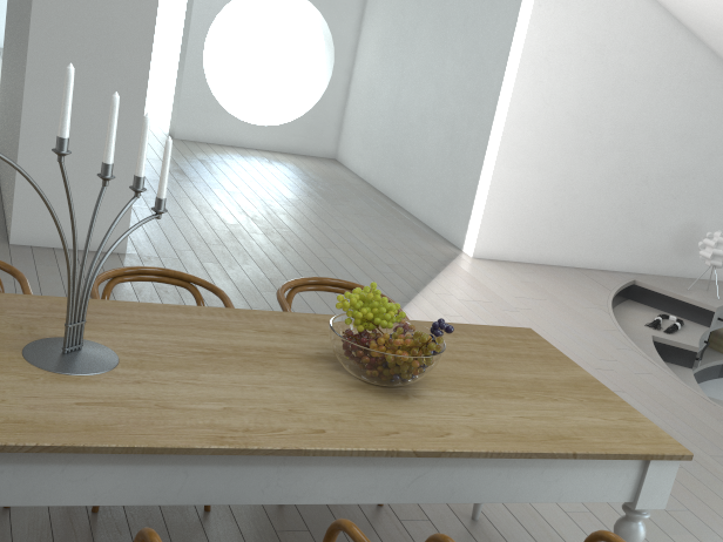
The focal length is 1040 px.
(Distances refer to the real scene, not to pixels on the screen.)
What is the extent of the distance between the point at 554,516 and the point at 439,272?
11.4 feet

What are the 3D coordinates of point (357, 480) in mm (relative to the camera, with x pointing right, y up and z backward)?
(-11, -563, -2775)

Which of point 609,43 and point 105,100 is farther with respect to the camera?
point 609,43

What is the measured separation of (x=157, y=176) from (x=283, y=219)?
51.4 inches

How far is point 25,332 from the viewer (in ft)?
9.83

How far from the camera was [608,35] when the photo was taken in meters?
7.99

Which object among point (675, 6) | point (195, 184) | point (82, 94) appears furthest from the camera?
point (195, 184)

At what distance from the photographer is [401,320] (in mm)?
3265

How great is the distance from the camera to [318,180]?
993cm

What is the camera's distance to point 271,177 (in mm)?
9614

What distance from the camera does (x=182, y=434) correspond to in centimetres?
258

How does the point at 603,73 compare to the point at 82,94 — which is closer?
the point at 82,94

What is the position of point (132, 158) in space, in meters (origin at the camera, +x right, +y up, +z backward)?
(-1.40, 0.68, -6.37)

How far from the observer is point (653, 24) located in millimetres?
8089

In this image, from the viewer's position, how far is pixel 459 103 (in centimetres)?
863

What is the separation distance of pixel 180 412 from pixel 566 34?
594 cm

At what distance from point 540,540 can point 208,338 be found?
1.68 meters

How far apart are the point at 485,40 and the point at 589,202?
1536 millimetres

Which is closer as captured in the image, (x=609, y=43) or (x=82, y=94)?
(x=82, y=94)

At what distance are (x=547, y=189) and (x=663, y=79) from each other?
4.13 feet

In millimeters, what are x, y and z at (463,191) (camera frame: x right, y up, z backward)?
(819, 637, -8445)

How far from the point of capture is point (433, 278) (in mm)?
7412

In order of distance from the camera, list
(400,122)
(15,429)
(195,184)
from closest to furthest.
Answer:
(15,429), (195,184), (400,122)
